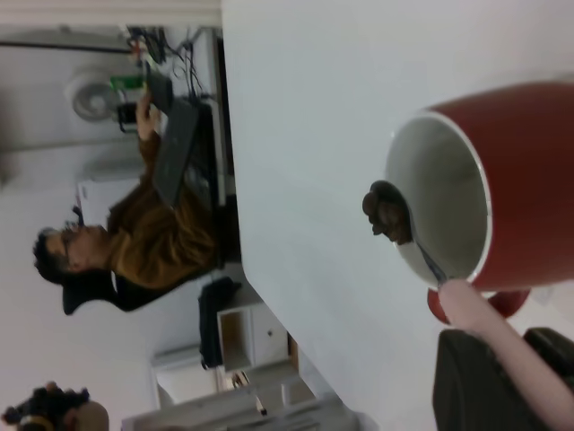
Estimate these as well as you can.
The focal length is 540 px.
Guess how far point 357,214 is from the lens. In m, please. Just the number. 0.49
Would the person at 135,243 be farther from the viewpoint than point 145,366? No.
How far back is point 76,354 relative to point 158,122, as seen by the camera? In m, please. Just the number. 1.17
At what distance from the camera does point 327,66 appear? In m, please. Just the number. 0.50
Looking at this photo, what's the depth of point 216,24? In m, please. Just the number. 0.82
